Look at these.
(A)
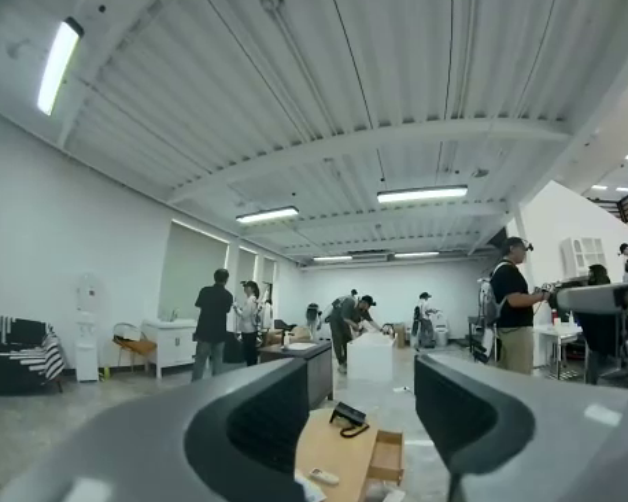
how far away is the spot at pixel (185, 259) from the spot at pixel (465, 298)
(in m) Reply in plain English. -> The spot at pixel (465, 298) and the spot at pixel (185, 259) are 6.19 m apart.
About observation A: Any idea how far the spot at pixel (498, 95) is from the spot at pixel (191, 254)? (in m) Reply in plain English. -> The estimated distance from the spot at pixel (191, 254) to the spot at pixel (498, 95) is 5.06 m.
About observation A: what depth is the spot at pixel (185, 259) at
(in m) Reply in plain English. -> The z-distance from the camera to the spot at pixel (185, 259) is 3.81 m.
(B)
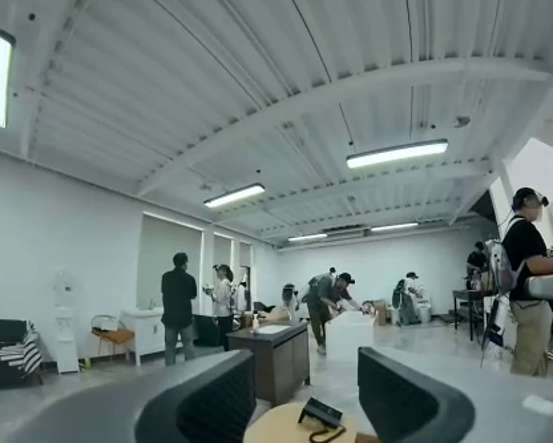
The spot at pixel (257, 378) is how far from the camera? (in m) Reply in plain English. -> Seen from the camera, the spot at pixel (257, 378) lies at a depth of 1.36 m.
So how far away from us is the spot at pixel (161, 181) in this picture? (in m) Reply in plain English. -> Measured from the camera, the spot at pixel (161, 181) is 2.86 m away.
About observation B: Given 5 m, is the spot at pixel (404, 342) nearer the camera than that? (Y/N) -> Y.
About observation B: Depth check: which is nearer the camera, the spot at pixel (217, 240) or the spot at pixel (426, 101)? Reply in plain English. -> The spot at pixel (217, 240) and the spot at pixel (426, 101) differ in depth, and the closer of them is the spot at pixel (426, 101).
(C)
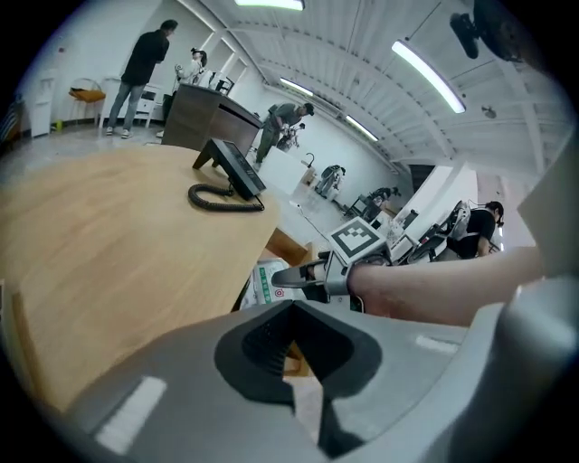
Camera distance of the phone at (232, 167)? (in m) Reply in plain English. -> The distance between the lens and the phone at (232, 167) is 0.31 m.
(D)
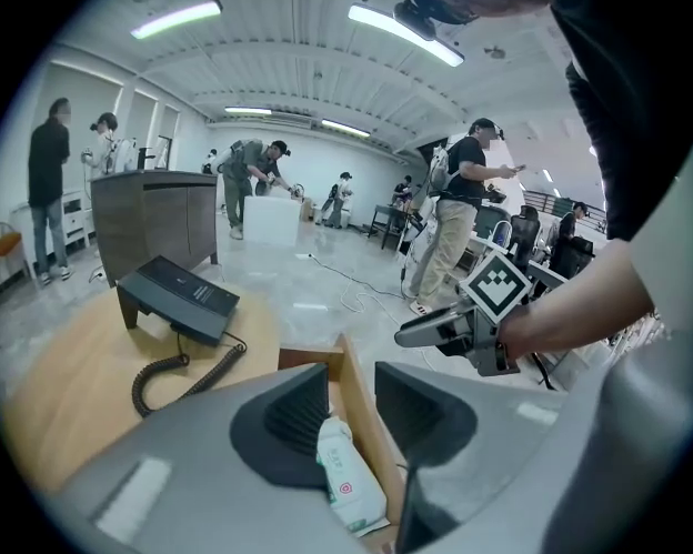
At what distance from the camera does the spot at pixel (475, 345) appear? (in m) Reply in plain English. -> The scene depth at the spot at pixel (475, 345) is 0.17 m.
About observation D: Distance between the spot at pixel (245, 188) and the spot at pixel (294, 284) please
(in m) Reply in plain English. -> A straight line from the spot at pixel (245, 188) to the spot at pixel (294, 284) would be 1.72 m long.
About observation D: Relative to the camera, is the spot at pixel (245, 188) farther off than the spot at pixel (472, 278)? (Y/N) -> Y.
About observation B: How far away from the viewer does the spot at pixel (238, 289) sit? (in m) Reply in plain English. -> The spot at pixel (238, 289) has a depth from the camera of 2.98 m.
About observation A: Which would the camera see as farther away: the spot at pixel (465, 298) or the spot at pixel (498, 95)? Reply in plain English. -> Checking the spot at pixel (465, 298) against the spot at pixel (498, 95), the farther from the camera turns out to be the spot at pixel (465, 298).
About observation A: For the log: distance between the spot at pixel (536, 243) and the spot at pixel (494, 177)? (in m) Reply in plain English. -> The straight-line distance between the spot at pixel (536, 243) and the spot at pixel (494, 177) is 1.16 m.
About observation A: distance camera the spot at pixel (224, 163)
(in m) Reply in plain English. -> Along the camera's viewing axis, the spot at pixel (224, 163) is 2.60 m out.
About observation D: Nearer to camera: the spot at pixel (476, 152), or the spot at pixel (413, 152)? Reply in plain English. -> The nearer to the camera, of the spot at pixel (476, 152) and the spot at pixel (413, 152), is the spot at pixel (476, 152).
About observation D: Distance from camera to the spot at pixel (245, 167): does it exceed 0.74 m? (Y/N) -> Y.
